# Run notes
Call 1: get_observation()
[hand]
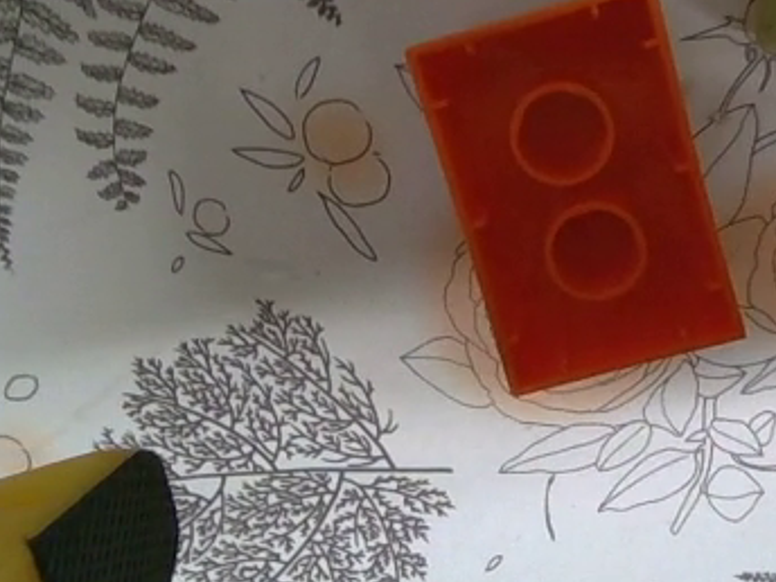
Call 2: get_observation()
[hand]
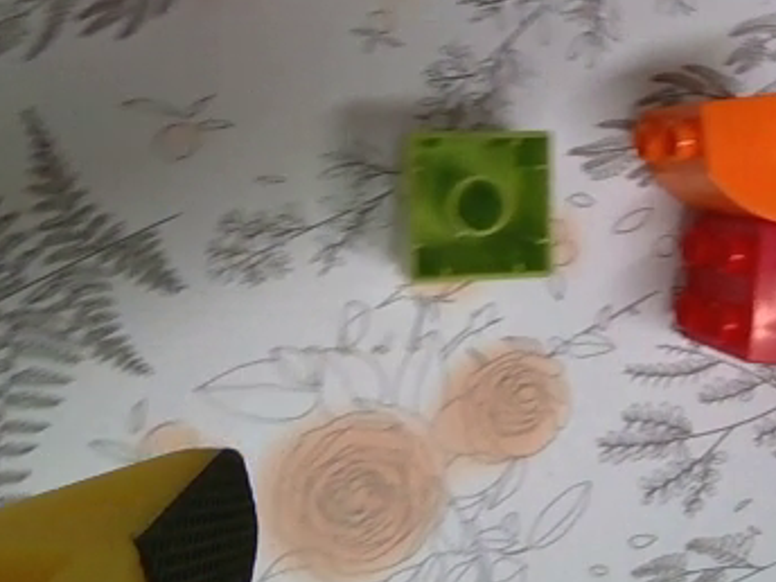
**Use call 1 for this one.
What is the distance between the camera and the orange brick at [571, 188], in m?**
~0.113 metres

